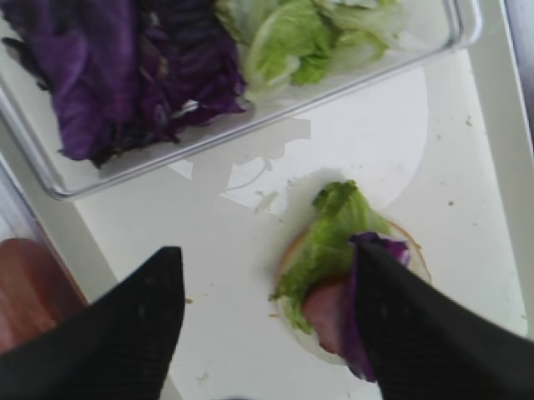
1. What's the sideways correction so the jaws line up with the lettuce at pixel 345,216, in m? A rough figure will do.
right by 0.04 m
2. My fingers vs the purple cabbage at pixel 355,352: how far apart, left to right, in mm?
right by 47 mm
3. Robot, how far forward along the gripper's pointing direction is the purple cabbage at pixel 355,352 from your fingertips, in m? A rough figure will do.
0.07 m
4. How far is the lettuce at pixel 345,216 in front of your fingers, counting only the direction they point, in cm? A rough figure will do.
9 cm
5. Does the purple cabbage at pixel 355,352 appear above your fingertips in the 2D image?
no
